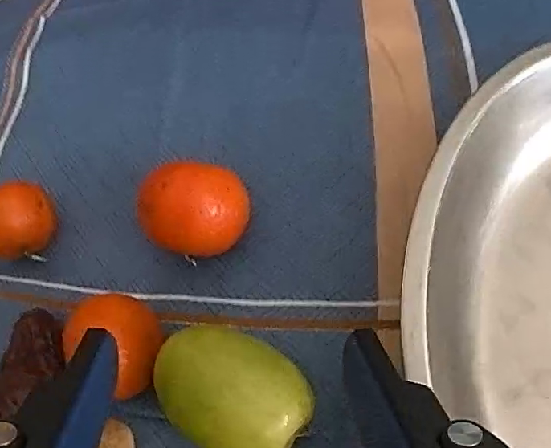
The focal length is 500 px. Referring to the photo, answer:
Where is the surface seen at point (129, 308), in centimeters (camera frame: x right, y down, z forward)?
(-4.8, 2.8, 15.6)

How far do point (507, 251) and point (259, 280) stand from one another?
0.092 metres

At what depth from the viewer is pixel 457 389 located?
5.40 inches

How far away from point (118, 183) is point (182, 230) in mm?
62

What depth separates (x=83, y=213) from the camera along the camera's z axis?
0.205 m

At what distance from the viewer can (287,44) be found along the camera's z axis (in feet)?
0.730

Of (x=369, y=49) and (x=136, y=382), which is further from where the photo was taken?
(x=369, y=49)

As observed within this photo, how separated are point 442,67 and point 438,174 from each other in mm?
74

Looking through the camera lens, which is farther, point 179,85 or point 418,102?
point 179,85

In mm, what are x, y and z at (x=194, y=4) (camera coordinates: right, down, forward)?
(-43, -121, 251)

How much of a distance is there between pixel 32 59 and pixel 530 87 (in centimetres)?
26.6

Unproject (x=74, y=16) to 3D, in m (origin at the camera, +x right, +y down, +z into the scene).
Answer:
(-0.124, -0.130, 0.270)

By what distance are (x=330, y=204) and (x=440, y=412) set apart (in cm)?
11.1

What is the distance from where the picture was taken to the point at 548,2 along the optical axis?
213mm

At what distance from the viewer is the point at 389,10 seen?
0.220 m

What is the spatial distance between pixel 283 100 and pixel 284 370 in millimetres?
120

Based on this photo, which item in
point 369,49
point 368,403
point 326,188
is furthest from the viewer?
point 369,49

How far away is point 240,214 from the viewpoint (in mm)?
169

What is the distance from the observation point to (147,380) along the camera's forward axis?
156mm

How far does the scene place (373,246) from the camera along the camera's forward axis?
0.582ft

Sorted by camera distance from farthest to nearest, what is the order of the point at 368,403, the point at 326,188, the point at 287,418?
the point at 326,188 → the point at 287,418 → the point at 368,403

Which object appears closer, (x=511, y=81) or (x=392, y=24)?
(x=511, y=81)

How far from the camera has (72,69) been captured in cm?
24.8
